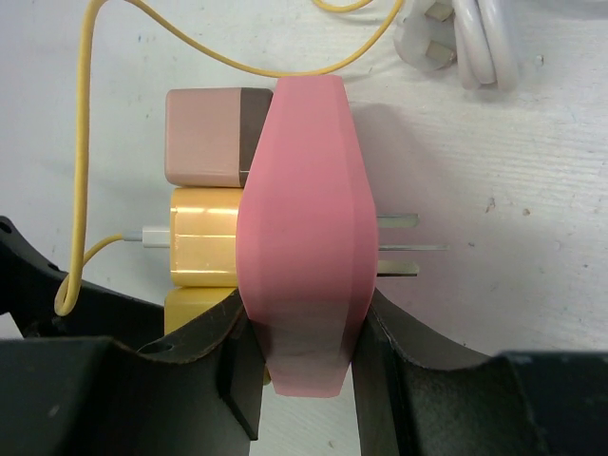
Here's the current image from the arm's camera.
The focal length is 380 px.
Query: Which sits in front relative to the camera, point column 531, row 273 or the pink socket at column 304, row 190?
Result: the pink socket at column 304, row 190
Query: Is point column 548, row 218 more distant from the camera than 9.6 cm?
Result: yes
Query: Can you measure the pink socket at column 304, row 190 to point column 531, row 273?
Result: 12.9 cm
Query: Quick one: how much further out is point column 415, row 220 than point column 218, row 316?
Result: 6.3 cm
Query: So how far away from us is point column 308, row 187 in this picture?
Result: 8.8 cm
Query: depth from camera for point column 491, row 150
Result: 17.2 cm
